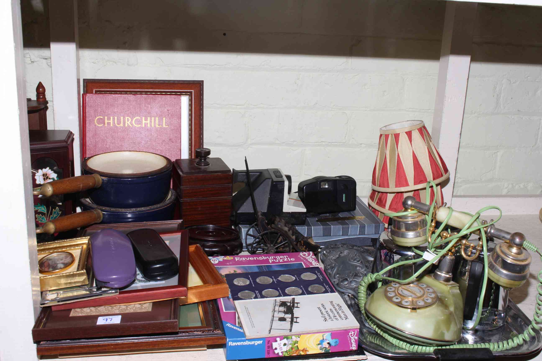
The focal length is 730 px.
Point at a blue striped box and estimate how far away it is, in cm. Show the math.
Position in the image: (339, 227)
Edges: (239, 234), (384, 225)
Span in the image = √((384 - 239)² + (234 - 225)²) = 145 px
True span ≈ 30.3 cm
Depth = focal length · true span / span in the image = 730 · 30.3 / 145 = 152.5 cm
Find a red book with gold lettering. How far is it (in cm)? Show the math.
Position in the image: (134, 124)
Edges: (83, 123), (187, 124)
Span in the image = √((187 - 83)² + (124 - 123)²) = 104 px
True span ≈ 22.9 cm
Depth = focal length · true span / span in the image = 730 · 22.9 / 104 = 160.7 cm
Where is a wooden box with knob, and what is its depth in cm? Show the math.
Position in the image: (202, 190)
Edges: (196, 149), (209, 224)
Span in the image = √((209 - 196)² + (224 - 149)²) = 76 px
True span ≈ 15.5 cm
Depth = focal length · true span / span in the image = 730 · 15.5 / 76 = 148.9 cm
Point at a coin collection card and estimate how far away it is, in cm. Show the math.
Position in the image: (294, 316)
Edges: (239, 317), (352, 314)
Span in the image = √((352 - 239)² + (317 - 314)²) = 113 px
True span ≈ 18.5 cm
Depth = focal length · true span / span in the image = 730 · 18.5 / 113 = 119.5 cm
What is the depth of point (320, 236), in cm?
152.1
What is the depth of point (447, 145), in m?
1.777
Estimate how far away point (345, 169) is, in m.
1.888
